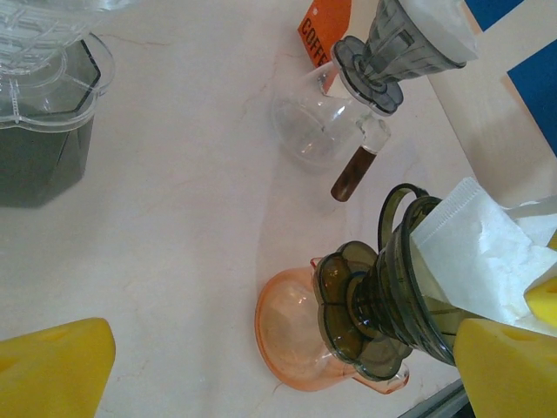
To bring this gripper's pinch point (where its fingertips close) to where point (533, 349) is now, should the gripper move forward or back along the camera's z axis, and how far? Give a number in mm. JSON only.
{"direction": "back", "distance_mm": 22}

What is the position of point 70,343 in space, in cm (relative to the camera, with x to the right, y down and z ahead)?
(-4.7, 3.1, 7.7)

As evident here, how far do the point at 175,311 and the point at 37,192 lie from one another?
12.4cm

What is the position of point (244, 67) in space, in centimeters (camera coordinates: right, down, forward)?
(-4.3, -17.6, 42.5)

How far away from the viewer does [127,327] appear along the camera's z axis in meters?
0.235

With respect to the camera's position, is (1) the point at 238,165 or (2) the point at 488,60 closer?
(1) the point at 238,165

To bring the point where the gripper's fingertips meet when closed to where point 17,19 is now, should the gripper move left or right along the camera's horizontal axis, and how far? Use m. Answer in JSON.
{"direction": "left", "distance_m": 0.090}

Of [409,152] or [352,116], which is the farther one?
[409,152]

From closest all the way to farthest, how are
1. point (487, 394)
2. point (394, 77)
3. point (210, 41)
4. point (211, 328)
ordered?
point (487, 394)
point (211, 328)
point (394, 77)
point (210, 41)

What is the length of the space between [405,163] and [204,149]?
1.171 feet

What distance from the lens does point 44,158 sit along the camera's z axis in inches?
7.48

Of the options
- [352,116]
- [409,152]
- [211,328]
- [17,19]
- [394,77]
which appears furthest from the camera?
[409,152]

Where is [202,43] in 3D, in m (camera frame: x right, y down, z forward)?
(-0.090, -0.194, 0.400)

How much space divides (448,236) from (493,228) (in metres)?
0.020

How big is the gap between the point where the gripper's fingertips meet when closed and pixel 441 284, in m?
0.112

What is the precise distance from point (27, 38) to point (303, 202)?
0.291m

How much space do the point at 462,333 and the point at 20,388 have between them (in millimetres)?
100

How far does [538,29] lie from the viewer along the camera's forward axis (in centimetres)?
67.2

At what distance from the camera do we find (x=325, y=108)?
1.605 ft

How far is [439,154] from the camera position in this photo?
649mm

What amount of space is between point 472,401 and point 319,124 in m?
0.411

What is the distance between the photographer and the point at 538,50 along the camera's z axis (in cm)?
67.2

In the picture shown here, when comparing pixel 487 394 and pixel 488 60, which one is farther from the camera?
pixel 488 60

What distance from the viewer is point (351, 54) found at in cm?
34.1

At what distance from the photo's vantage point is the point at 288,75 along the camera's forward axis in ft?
1.548

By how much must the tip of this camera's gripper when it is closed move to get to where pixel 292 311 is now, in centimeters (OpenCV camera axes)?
(1.1, 5.9, 21.9)

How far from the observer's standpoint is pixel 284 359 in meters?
0.286
